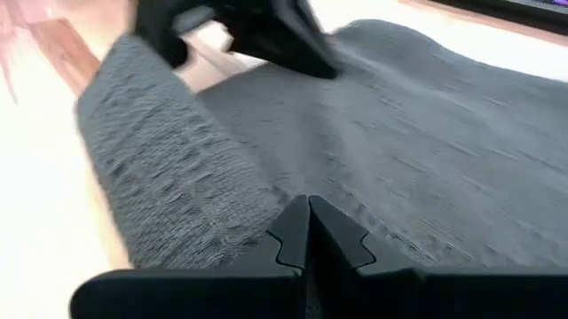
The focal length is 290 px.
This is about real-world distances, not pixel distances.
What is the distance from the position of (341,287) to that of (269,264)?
2.0 cm

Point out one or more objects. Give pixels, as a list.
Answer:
- thick roll (169,177)

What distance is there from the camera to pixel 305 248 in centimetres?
6.7

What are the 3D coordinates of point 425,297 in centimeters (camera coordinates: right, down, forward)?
(1.7, 1.7, 3.5)

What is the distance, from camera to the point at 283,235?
0.072 metres

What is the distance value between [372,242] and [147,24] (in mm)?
171

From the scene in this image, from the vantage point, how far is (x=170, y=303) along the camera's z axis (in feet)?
0.115

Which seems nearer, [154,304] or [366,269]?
[154,304]

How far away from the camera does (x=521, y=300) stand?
3.5 centimetres

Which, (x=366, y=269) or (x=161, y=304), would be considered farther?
(x=366, y=269)

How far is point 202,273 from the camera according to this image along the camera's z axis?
0.116 ft

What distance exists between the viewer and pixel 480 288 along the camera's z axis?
0.035m

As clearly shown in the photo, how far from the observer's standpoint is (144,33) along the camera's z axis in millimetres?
168

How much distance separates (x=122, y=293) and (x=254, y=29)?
205 millimetres

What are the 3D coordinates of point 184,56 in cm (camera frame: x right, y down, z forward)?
(-5.9, -6.1, 16.7)

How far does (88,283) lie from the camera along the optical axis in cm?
3.5

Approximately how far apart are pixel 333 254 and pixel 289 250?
1.4cm
